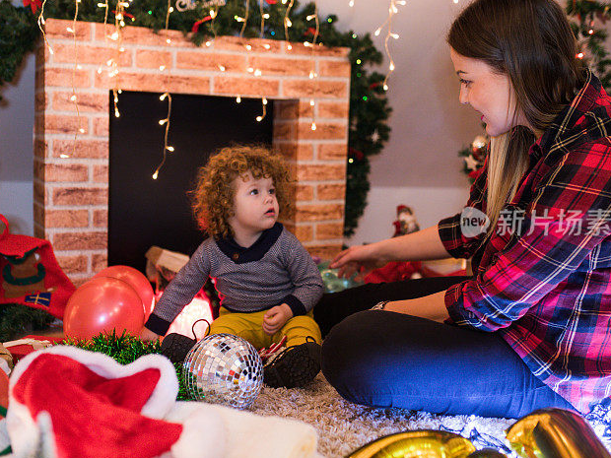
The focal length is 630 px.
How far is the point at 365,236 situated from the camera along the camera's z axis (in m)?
3.75

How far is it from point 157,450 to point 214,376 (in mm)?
349

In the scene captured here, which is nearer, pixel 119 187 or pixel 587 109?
pixel 587 109

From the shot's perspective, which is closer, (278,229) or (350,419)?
(350,419)

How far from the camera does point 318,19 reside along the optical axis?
278cm

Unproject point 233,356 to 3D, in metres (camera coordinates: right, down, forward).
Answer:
(-0.15, 0.26, 1.27)

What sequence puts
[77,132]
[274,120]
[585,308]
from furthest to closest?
[274,120] → [77,132] → [585,308]

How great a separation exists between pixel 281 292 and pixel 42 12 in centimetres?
135

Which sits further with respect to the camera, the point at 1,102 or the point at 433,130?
the point at 433,130

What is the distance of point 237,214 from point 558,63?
958 millimetres

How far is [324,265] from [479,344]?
1218 millimetres

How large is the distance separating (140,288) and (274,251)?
60 centimetres

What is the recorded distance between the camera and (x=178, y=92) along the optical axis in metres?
2.60

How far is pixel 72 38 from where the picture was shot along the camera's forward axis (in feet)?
7.82

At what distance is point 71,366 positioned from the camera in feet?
3.27

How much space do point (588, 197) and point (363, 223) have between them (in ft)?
8.46

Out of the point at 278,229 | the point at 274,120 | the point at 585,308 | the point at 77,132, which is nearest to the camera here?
the point at 585,308

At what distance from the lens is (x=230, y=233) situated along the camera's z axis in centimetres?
189

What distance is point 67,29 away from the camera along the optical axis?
2.36m

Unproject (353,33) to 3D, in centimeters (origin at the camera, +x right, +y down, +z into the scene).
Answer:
(22, -89, 287)

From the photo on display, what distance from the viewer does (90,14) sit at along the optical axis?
240 centimetres

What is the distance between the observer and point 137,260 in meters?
2.83

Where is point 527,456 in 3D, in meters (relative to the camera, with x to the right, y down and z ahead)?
(0.36, 0.37, 1.05)
